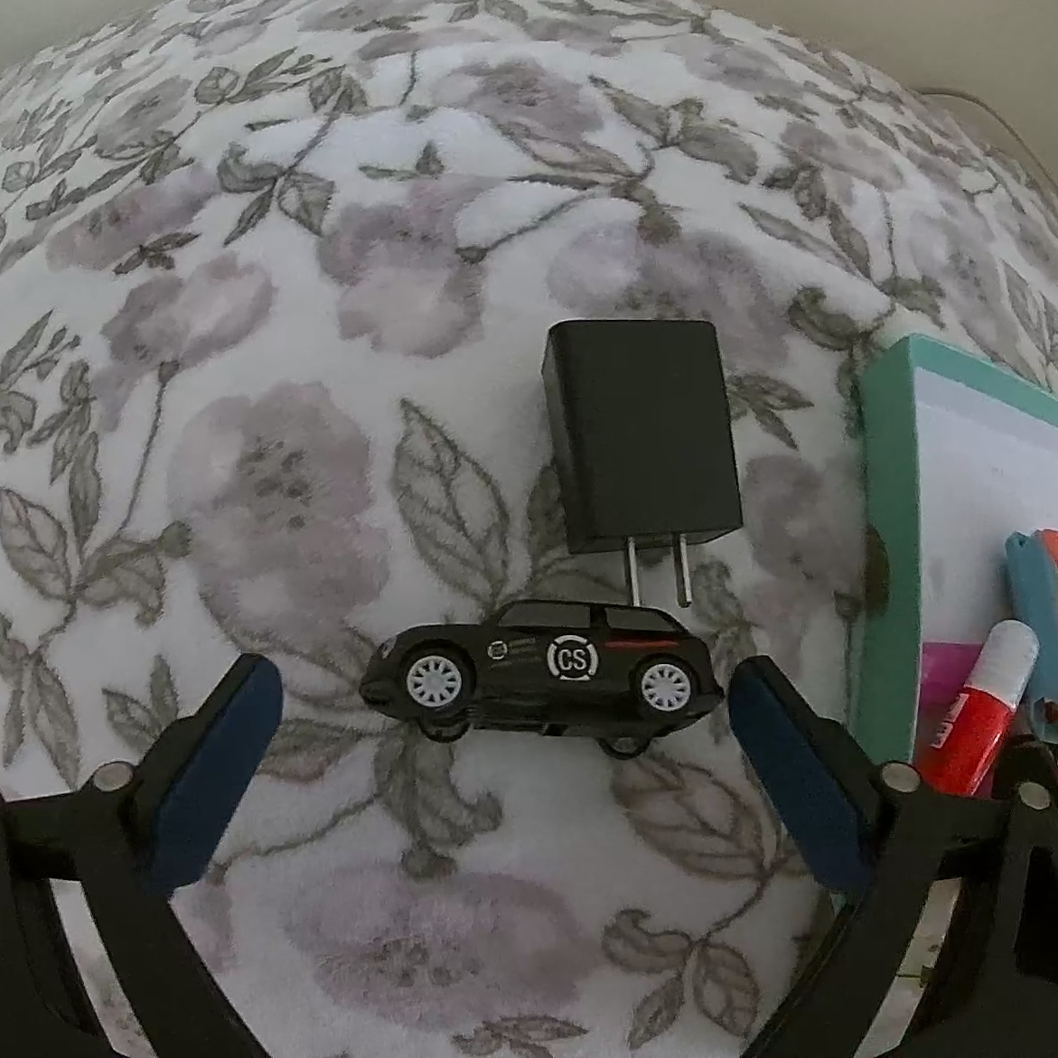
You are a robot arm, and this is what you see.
> Sweeping a ruler's edge top-to-bottom across the picture, which object does it meet first, the black toy car or the black plug adapter?
the black plug adapter
> If the picture loses rows of pixels from its bottom, does the black plug adapter outlast the black toy car?
yes
